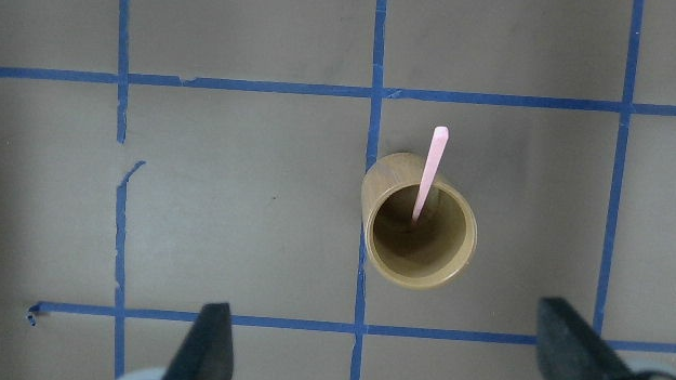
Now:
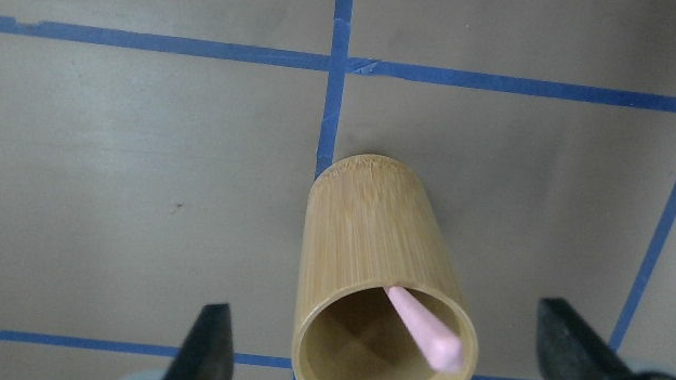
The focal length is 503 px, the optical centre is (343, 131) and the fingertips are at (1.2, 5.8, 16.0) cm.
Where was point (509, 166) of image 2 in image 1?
[496, 155]
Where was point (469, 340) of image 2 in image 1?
[472, 228]
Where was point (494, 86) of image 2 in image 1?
[478, 100]
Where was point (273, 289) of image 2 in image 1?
[339, 261]
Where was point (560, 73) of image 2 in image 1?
[519, 89]
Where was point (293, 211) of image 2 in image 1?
[352, 198]
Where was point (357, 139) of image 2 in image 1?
[392, 142]
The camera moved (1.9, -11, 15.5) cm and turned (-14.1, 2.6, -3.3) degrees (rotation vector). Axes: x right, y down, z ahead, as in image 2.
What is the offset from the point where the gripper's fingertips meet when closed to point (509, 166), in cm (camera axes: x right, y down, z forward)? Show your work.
Match in image 1: (496, 155)
Lens distortion: small
Without the rotation = (496, 155) rotated by (14.1, -2.6, 3.3) degrees = (476, 39)
Parallax in y = 39 − 166 = -127 px
Pixels from centre = 39 − 131 = -92 px
Depth = (focal length × move down − pixels from centre × move ahead) / parallax = (503 × (-11) − (-92) × 15.5) / (-127) = (-5533 − (-1426)) / (-127) = -4107 / (-127) = 32.3 cm
Right of the camera = (x − centre x) × depth / focal length = (509 − 343) × 32.3 / 503 = 10.7 cm
Down from the camera = (y − centre y) × depth / focal length = (166 − 131) × 32.3 / 503 = 2.2 cm
From the fingertips = (right, down, depth) − fingertips = (10.7, 2.2, 32.3) − (1.2, 5.8, 16.0) = (9.5, -3.6, 16.3) cm
Between the fingers? no
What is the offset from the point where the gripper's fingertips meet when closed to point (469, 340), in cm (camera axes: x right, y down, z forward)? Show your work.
Match in image 1: (472, 228)
Lens distortion: small
Without the rotation = (472, 228) rotated by (14.1, -2.6, 3.3) degrees = (444, 109)
Parallax in y = 109 − 340 = -231 px
Pixels from centre = 109 − 131 = -22 px
Depth = (focal length × move down − pixels from centre × move ahead) / parallax = (503 × (-11) − (-22) × 15.5) / (-231) = (-5533 − (-341)) / (-231) = -5192 / (-231) = 22.5 cm
Right of the camera = (x − centre x) × depth / focal length = (469 − 343) × 22.5 / 503 = 5.6 cm
Down from the camera = (y − centre y) × depth / focal length = (340 − 131) × 22.5 / 503 = 9.3 cm
From the fingertips = (right, down, depth) − fingertips = (5.6, 9.3, 22.5) − (1.2, 5.8, 16.0) = (4.4, 3.5, 6.5) cm
Between the fingers? no
